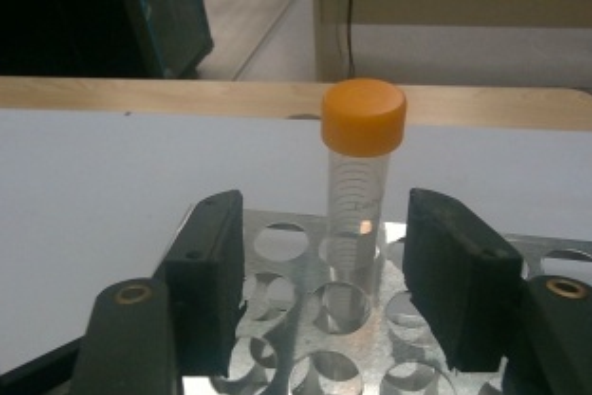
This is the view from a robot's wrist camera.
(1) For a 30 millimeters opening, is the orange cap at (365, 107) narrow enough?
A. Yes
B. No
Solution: A
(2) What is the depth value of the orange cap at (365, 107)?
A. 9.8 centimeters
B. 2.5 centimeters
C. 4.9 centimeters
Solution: A
